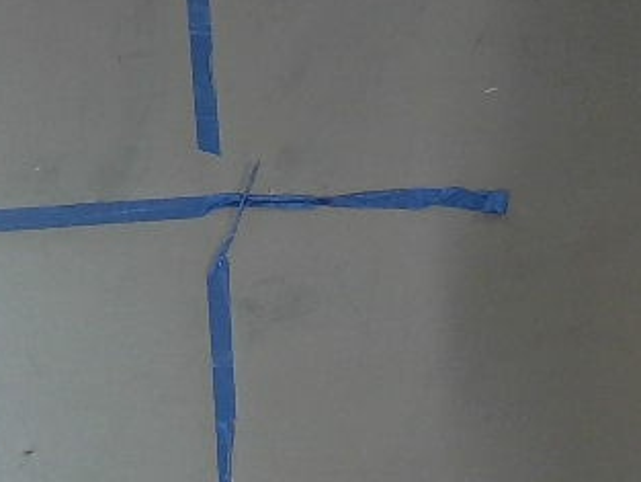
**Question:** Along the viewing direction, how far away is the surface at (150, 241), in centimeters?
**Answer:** 42.8

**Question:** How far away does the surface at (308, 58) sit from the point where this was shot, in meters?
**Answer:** 0.426

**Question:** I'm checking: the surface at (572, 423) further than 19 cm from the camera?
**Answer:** Yep.

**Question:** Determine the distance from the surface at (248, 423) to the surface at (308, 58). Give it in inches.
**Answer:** 6.8

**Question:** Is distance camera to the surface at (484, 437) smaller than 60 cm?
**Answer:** Yep.

